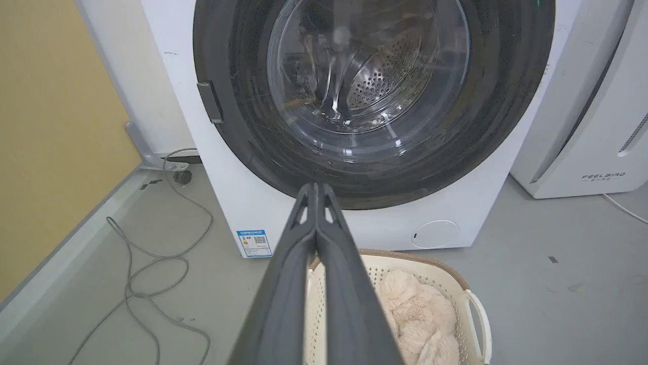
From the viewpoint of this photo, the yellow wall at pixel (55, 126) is 68 cm away.
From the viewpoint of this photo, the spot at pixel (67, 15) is 68 cm away.
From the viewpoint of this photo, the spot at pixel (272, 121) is 42 cm away.
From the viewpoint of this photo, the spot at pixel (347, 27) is 37 cm away.
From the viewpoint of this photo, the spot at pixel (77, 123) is 75 cm away.
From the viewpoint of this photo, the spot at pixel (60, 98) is 69 cm away.
